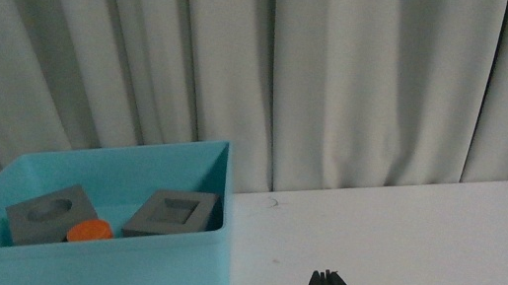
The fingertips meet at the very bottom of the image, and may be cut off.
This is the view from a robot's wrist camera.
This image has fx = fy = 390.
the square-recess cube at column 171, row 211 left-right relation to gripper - Left
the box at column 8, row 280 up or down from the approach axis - Down
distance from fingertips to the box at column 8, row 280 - 0.430 metres
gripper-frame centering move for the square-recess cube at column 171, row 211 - Left: 0.141 metres, down: 0.195 metres
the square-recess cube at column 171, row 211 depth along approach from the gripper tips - 0.333 metres
